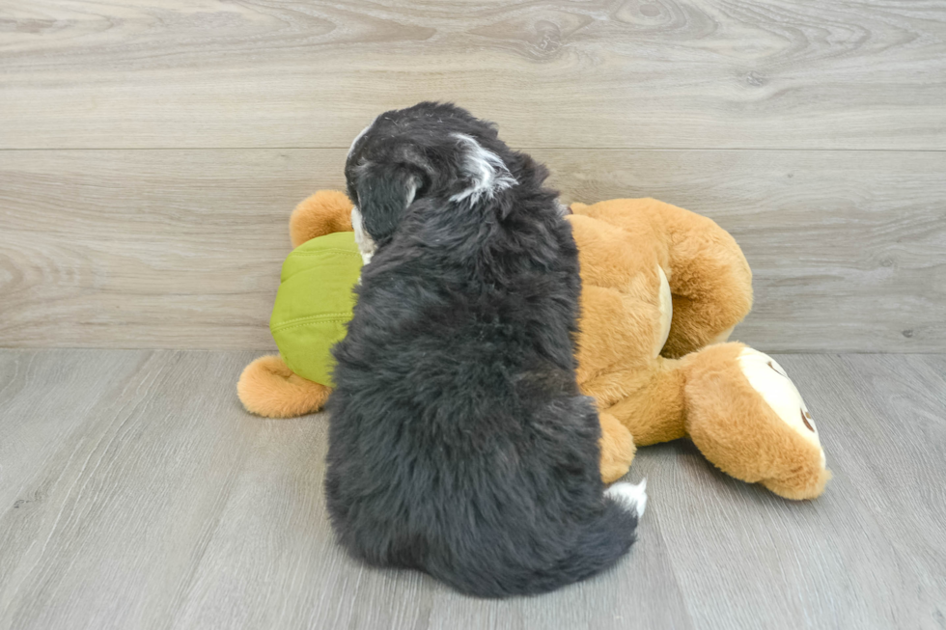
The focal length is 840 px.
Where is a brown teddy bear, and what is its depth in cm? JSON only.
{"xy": [619, 341], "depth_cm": 59.5}
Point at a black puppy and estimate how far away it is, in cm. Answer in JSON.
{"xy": [464, 369], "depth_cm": 49.8}
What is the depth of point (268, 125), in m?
0.704
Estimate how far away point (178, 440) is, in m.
0.667
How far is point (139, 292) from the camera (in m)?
0.785
